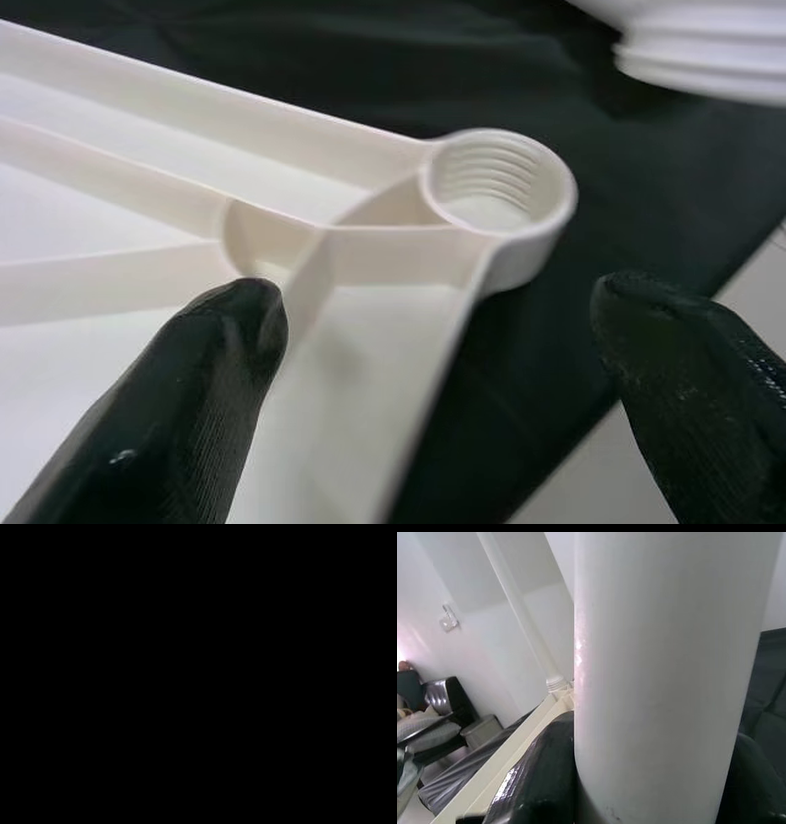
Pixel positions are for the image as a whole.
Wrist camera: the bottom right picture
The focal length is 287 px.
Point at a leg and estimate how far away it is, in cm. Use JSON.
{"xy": [664, 695], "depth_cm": 5.3}
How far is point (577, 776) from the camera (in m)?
0.065
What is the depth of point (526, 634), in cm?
62.8
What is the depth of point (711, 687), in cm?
5.4
